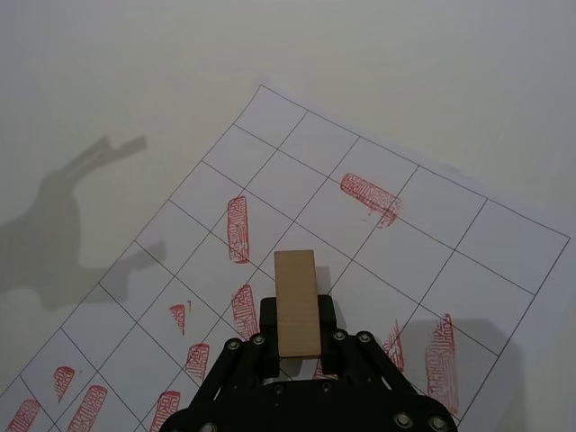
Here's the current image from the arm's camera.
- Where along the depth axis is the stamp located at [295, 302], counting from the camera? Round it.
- about 0.16 m
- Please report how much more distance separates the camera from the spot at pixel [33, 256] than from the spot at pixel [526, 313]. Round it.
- about 0.07 m
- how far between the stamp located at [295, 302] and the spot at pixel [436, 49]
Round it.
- about 0.17 m
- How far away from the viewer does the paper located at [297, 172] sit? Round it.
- about 0.21 m
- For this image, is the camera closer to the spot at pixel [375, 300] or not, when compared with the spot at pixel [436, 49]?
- yes
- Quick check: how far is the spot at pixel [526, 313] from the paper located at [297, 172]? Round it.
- about 0.13 m
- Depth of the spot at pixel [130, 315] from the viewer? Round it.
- about 0.20 m
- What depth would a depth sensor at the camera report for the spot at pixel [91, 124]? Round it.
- about 0.26 m
